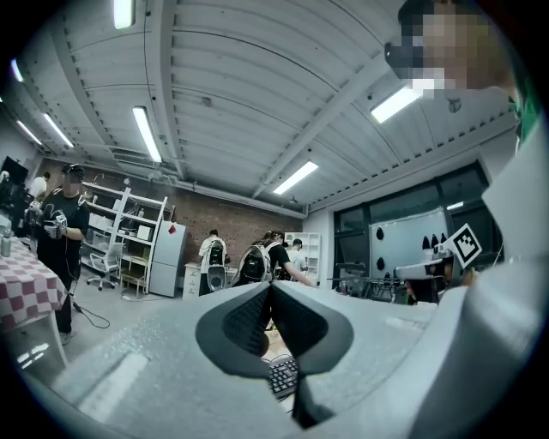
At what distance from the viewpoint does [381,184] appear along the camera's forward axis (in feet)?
7.059

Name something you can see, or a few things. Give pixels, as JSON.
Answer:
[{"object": "keyboard", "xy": [283, 375]}]

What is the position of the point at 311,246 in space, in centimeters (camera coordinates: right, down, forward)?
(111.4, 81.4, 340.6)

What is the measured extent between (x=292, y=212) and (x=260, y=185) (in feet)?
4.740

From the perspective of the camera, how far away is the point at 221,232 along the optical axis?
3.291 meters

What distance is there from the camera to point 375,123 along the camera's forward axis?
125.5 cm

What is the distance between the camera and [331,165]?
7.530ft

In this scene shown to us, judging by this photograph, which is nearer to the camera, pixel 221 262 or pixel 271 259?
pixel 271 259

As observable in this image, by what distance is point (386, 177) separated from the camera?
2.057 meters

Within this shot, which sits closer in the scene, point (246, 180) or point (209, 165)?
point (209, 165)

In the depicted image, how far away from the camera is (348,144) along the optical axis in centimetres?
173.0

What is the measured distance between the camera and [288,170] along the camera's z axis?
260.3cm

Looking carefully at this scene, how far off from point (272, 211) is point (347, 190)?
2.225 meters

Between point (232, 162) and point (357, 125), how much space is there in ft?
7.600

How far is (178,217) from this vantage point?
9.500 feet

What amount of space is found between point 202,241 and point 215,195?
1.234 m

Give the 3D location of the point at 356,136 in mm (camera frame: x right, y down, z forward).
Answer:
(1282, -1207, 1557)

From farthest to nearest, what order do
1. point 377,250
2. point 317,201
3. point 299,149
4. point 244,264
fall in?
point 317,201 > point 377,250 > point 299,149 > point 244,264
